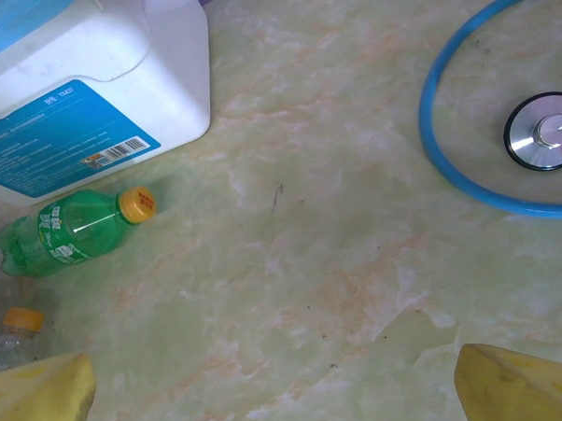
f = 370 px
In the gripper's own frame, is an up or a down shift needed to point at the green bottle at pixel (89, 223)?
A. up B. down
B. down

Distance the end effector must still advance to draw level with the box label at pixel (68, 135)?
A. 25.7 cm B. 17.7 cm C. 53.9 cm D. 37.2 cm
A. 25.7 cm

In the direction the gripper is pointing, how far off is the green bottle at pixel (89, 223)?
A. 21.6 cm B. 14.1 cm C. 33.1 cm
A. 21.6 cm

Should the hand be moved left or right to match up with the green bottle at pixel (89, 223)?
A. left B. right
A. left

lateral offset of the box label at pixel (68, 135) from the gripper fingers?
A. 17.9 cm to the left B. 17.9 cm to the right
A. 17.9 cm to the left

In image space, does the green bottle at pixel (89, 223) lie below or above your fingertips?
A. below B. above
B. above

